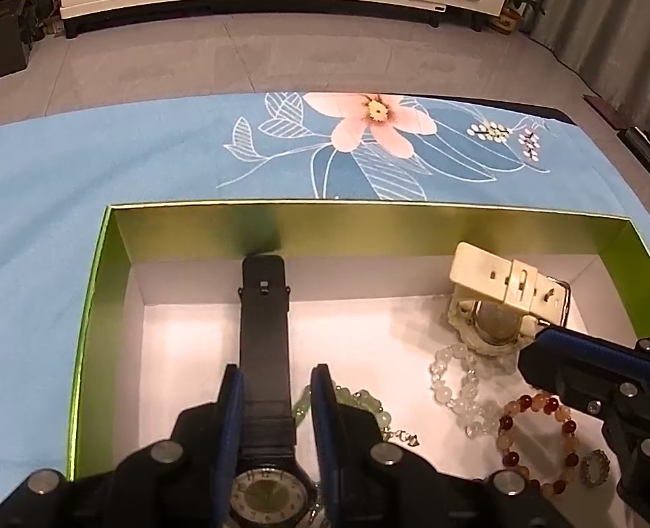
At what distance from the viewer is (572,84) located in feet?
5.849

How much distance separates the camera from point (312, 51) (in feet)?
4.304

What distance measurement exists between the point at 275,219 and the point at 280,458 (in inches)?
3.32

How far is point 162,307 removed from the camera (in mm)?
182

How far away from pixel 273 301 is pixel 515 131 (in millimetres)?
330

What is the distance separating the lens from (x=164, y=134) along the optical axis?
0.841 feet

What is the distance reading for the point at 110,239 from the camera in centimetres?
12.6

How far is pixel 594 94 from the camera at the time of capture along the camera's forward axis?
5.816 feet

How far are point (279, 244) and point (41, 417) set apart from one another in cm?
13.5

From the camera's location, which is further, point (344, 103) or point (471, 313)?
point (344, 103)

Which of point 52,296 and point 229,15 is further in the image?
point 229,15

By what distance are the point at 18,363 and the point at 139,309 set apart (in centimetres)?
7.2

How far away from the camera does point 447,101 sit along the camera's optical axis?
0.351 m

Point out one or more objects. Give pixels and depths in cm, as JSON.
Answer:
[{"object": "black watch", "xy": [266, 356], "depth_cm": 14.0}]

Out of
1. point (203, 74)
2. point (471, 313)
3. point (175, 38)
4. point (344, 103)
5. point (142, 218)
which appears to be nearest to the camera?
point (142, 218)

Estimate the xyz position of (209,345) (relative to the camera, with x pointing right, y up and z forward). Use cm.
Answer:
(-5.3, -3.7, 17.8)

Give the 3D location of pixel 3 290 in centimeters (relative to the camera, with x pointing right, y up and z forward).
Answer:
(-17.3, -1.4, 16.9)

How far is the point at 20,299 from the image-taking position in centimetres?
16.9
